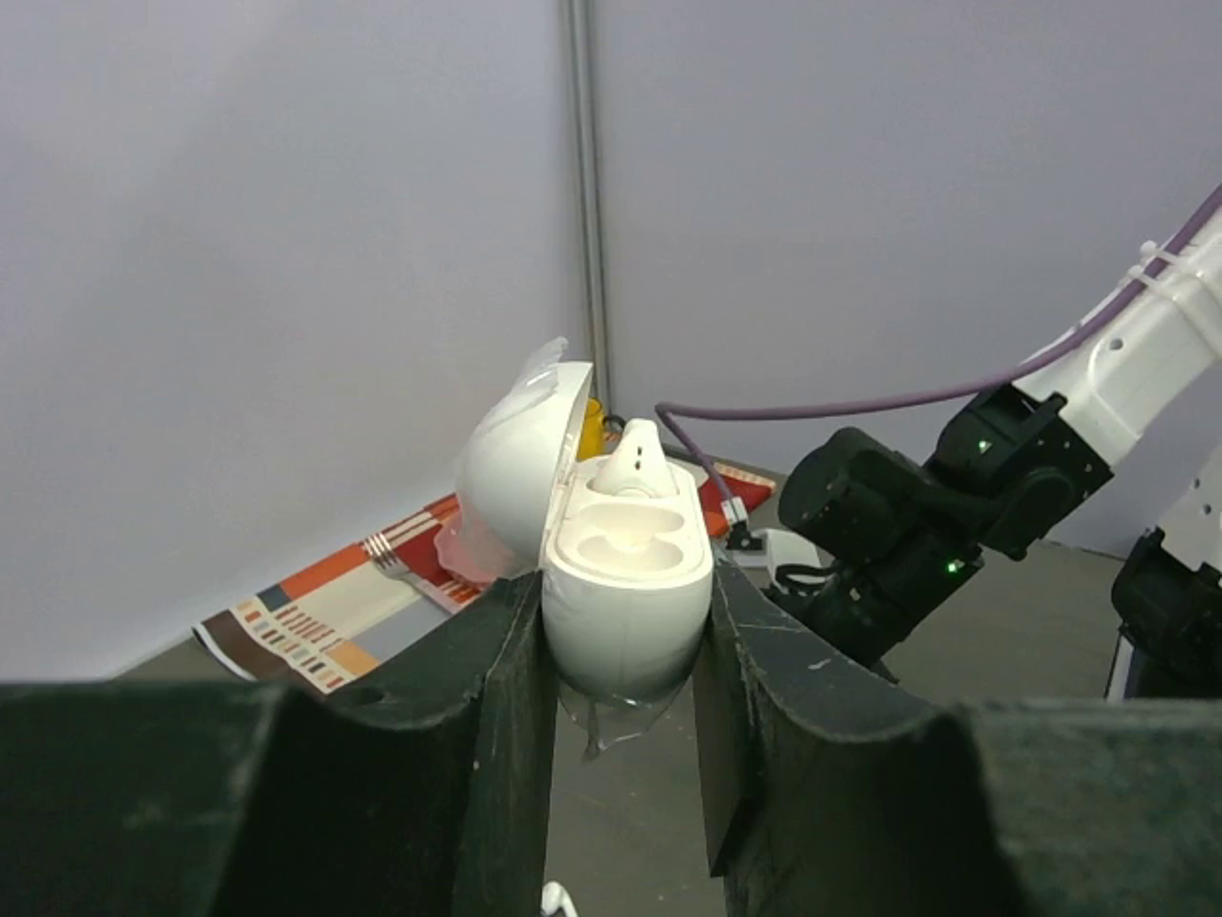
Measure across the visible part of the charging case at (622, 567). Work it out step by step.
Real span ≈ 4.9 cm
Edges: (527, 409), (686, 674)
Span in pixels = √((686 - 527)² + (674 - 409)²) = 309 px
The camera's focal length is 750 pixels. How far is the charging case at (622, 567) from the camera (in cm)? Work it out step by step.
Depth = focal length × real span / span in pixels = 750 × 4.9 / 309 = 11.9 cm
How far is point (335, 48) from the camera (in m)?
0.725
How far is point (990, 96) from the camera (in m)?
0.717
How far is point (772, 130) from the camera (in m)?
0.862
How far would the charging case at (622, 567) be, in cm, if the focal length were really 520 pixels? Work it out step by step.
Depth = focal length × real span / span in pixels = 520 × 4.9 / 309 = 8.2 cm
